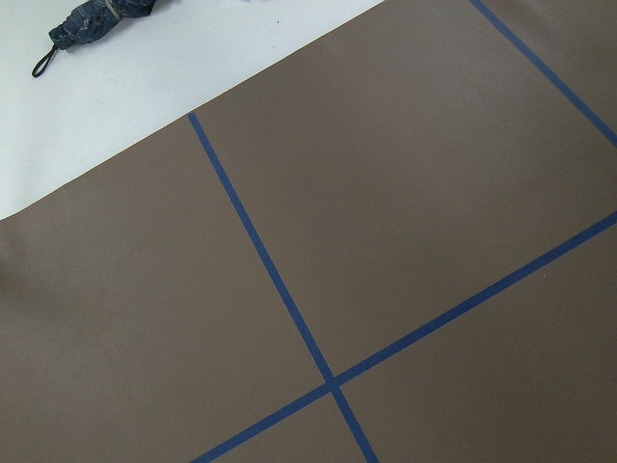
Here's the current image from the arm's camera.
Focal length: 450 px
Q1. Estimate how far from the lens point (179,194) is. (Unit: centimetres)
A1. About 57.2 cm.

Q2. Judging from the image, how far is point (95,263) from point (127,415)? (Unit: centimetres)
A2. Roughly 18.9 cm.

Q3. Where in the image can you see a folded umbrella?
A3. (91,25)

